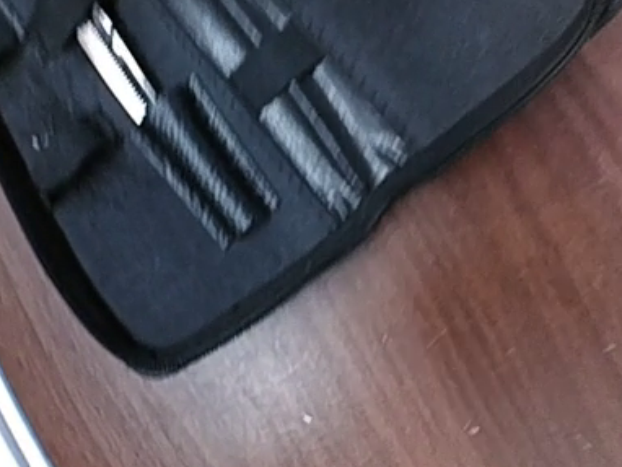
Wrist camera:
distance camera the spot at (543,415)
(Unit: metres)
Around 0.173 m.
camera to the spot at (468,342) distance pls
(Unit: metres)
Maybe 0.177 m.
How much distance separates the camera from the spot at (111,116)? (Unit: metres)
About 0.188 m from the camera.
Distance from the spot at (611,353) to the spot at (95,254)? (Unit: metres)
Estimated: 0.186 m.
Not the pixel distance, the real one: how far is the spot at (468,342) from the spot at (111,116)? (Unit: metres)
About 0.148 m.
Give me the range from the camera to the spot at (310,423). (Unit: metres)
Roughly 0.188 m from the viewpoint.
